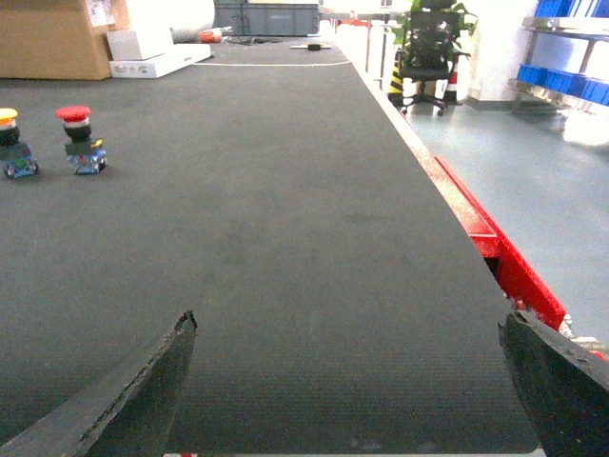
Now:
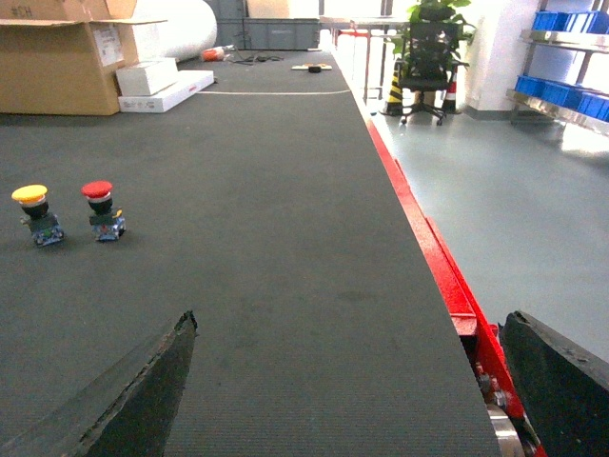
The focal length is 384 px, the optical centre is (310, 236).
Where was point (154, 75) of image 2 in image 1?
[146, 41]
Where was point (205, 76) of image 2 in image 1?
[201, 49]
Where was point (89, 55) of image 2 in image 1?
[77, 13]
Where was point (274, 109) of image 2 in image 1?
[272, 75]
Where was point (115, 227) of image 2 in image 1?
[94, 158]
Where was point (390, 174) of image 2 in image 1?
[394, 122]
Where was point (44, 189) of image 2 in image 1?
[14, 113]
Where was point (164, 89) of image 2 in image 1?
[157, 55]
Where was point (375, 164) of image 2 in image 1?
[378, 116]
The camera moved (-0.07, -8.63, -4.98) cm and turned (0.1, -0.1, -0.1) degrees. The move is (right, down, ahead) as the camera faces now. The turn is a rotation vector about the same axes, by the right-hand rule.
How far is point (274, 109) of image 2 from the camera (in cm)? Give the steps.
Match in image 1: (272, 75)
Lens distortion: small
Without the rotation = (272, 75) rotated by (-0.1, 0.1, 0.1) degrees = (273, 76)
Shift in y = 76 - 109 = -33 px
Pixels from centre = 76 - 236 = -160 px
Depth = (focal length * move down - pixels from centre * move ahead) / shift = (384 * (-8.63) - (-160) * (-4.98)) / (-33) = (-3313.92 - 796.8) / (-33) = -4110.72 / (-33) = 124.6 cm
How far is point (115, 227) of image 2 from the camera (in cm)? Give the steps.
Match in image 1: (94, 158)
Lens distortion: small
Without the rotation = (94, 158) rotated by (-0.1, 0.1, 0.1) degrees = (95, 158)
Shift in y = 158 - 227 = -69 px
Pixels from centre = 158 - 236 = -78 px
Depth = (focal length * move down - pixels from centre * move ahead) / shift = (384 * (-8.63) - (-78) * (-4.98)) / (-69) = (-3313.92 - 388.44) / (-69) = -3702.36 / (-69) = 53.7 cm
